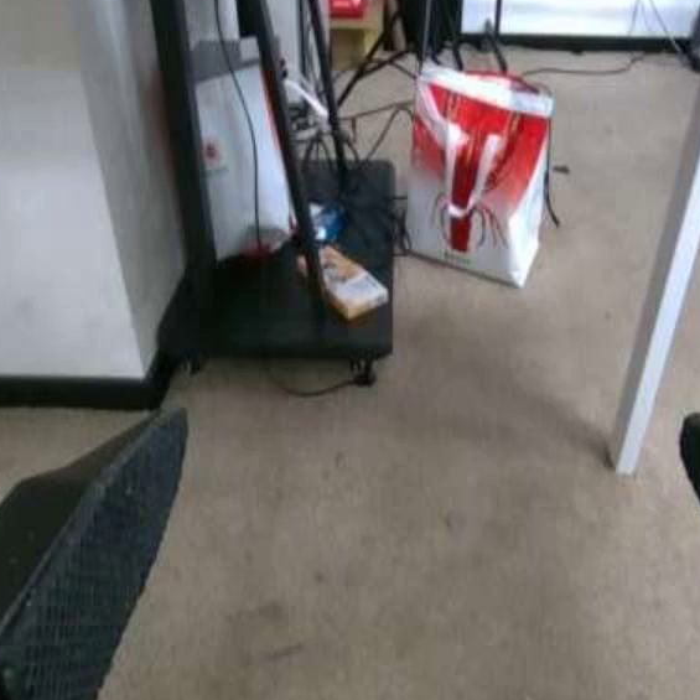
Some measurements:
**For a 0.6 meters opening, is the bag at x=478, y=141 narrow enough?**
yes

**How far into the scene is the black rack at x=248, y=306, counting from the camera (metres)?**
The camera is 1.092 meters from the black rack at x=248, y=306.

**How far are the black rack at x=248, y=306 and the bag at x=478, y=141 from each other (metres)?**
Roughly 0.522 meters in a straight line.

